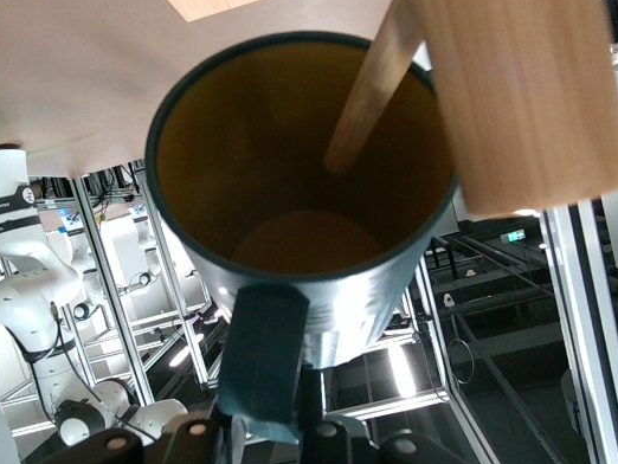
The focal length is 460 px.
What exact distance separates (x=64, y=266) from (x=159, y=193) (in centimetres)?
116.2

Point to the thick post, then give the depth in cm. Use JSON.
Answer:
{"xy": [512, 65], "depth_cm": 6.2}

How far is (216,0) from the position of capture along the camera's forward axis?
58.9 cm

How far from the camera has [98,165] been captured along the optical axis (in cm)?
160.2

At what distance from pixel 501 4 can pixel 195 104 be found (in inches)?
3.59

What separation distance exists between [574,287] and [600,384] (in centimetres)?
11.8

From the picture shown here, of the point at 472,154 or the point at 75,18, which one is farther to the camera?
the point at 75,18

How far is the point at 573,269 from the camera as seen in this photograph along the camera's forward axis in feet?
1.514

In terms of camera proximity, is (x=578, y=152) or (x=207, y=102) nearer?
(x=578, y=152)

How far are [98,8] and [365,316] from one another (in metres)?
0.580

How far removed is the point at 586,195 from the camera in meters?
0.061

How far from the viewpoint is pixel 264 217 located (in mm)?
188

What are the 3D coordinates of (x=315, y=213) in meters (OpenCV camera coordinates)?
(0.003, -0.008, 0.192)

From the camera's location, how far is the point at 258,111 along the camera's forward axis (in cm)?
14.9

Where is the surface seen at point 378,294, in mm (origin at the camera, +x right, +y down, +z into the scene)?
(17, 15, 114)

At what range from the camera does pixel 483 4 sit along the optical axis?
0.062m

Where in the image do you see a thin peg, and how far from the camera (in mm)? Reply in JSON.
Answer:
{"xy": [375, 79], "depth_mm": 109}

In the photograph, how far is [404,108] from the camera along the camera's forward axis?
0.455 feet

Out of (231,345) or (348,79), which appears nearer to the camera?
(231,345)
